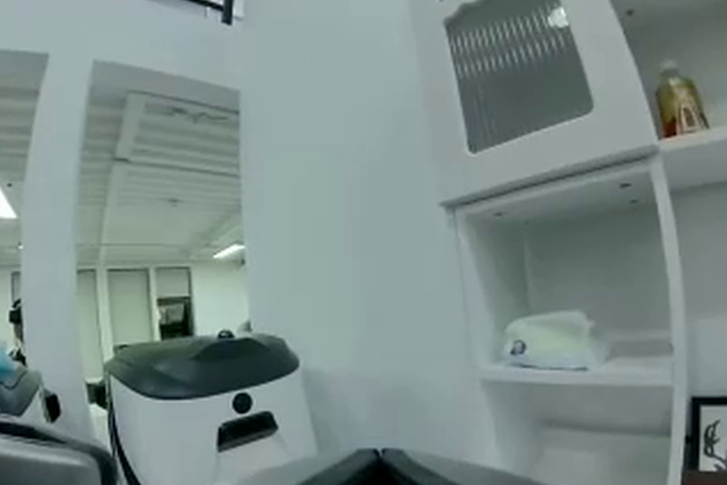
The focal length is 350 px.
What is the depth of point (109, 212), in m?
3.229
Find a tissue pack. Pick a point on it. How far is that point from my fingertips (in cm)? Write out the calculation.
Where the fingertips would meet: at (364, 448), depth: about 10.7 cm
Tissue pack: at (548, 341), depth: about 43.5 cm
Ahead = object depth - fingertip depth = 43.5 - 10.7 = 32.8 cm
Right of the fingertips: about 22.4 cm
Down from the fingertips: about 2.2 cm
Distance = sqrt(ahead^2 + right^2 + down^2) = sqrt(32.8^2 + 22.4^2 + 2.2^2) = 39.8 cm
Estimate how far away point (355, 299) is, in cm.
107.2
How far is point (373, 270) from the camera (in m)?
1.011
